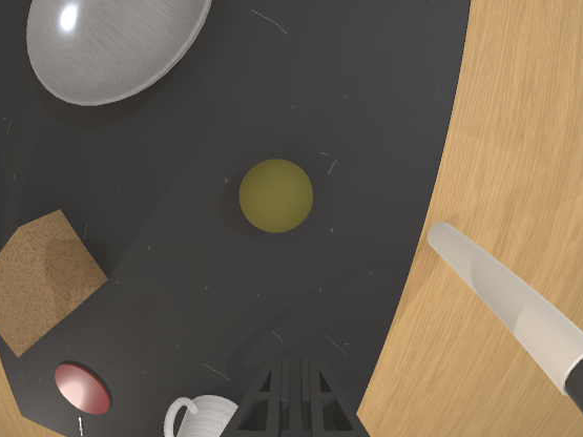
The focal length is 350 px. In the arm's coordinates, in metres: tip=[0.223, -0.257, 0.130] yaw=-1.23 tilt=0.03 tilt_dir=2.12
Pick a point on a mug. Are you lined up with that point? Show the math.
Mug: at (193, 436)
Where the gripper would land: (301, 220)
Gap right in the image ≈ -0.115 m
Gap up in the image ≈ -0.234 m
Image right, in the arm's axes = (cos(yaw), sin(yaw)) = (cos(-1.23), sin(-1.23)) = (0.334, -0.942)
Image up, in the arm's axes = (-sin(yaw), cos(yaw)) = (0.942, 0.334)
Move = gap right · image right + gap up · image up = -0.115 · (0.334, -0.942) + (-0.234) · (0.942, 0.334) = (-0.259, 0.030) m
Goal = tip + move = (0.223, -0.257) + (-0.259, 0.030) = (-0.036, -0.227) m
Distance to move = √((-0.259)² + 0.030²) = 0.261 m
Lined up (within 0.02 m)? 0.261 ≥ 0.02, so no
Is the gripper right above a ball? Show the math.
Ball: at (275, 195)
Where the gripper would land: (301, 220)
Gap right in the image ≈ -0.019 m
Gap up in the image ≈ 0.024 m
Image right, in the arm's axes = (cos(yaw), sin(yaw)) = (cos(-1.23), sin(-1.23)) = (0.334, -0.942)
Image up, in the arm's axes = (-sin(yaw), cos(yaw)) = (0.942, 0.334)
Move = gap right · image right + gap up · image up = -0.019 · (0.334, -0.942) + 0.024 · (0.942, 0.334) = (0.016, 0.026) m
Goal = tip + move = (0.223, -0.257) + (0.016, 0.026) = (0.239, -0.231) m
Distance to move = √(0.016² + 0.026²) = 0.031 m
Lined up (within 0.02 m)? 0.031 ≥ 0.02, so no
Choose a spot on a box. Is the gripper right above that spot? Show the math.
Box: at (37, 281)
Where the gripper would land: (301, 220)
Gap right in the image ≈ -0.257 m
Gap up in the image ≈ -0.050 m
Image right, in the arm's axes = (cos(yaw), sin(yaw)) = (cos(-1.23), sin(-1.23)) = (0.334, -0.942)
Image up, in the arm's axes = (-sin(yaw), cos(yaw)) = (0.942, 0.334)
Move = gap right · image right + gap up · image up = -0.257 · (0.334, -0.942) + (-0.050) · (0.942, 0.334) = (-0.133, 0.225) m
Goal = tip + move = (0.223, -0.257) + (-0.133, 0.225) = (0.090, -0.032) m
Distance to move = √((-0.133)² + 0.225²) = 0.261 m
Lined up (within 0.02 m)? 0.261 ≥ 0.02, so no
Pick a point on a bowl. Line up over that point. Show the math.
Bowl: at (108, 44)
Where the gripper would land: (301, 220)
Gap right in the image ≈ -0.188 m
Gap up in the image ≈ 0.170 m
Image right, in the arm's axes = (cos(yaw), sin(yaw)) = (cos(-1.23), sin(-1.23)) = (0.334, -0.942)
Image up, in the arm's axes = (-sin(yaw), cos(yaw)) = (0.942, 0.334)
Move = gap right · image right + gap up · image up = -0.188 · (0.334, -0.942) + 0.170 · (0.942, 0.334) = (0.097, 0.234) m
Goal = tip + move = (0.223, -0.257) + (0.097, 0.234) = (0.320, -0.023) m
Distance to move = √(0.097² + 0.234²) = 0.253 m
Lined up to begin with (within 0.02 m)? 0.253 ≥ 0.02, so no
